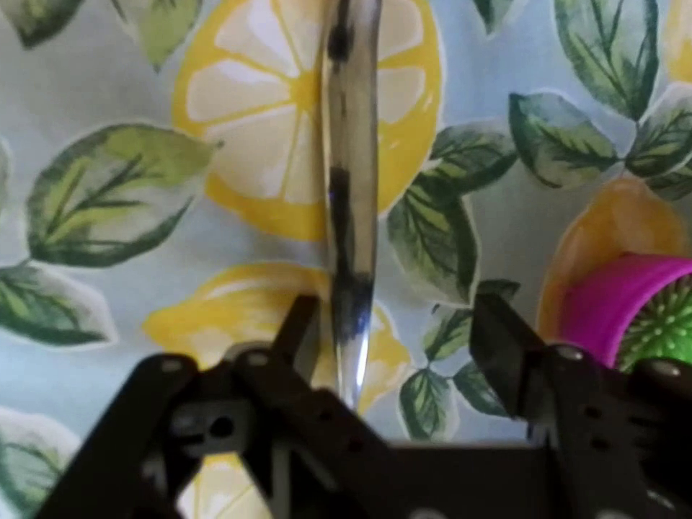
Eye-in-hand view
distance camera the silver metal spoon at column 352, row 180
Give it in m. 0.156 m
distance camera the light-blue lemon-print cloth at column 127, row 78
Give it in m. 0.130 m
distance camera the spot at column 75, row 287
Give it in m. 0.141 m
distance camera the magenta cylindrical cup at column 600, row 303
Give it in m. 0.172 m
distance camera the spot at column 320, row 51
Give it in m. 0.144 m
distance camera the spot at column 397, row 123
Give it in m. 0.157 m
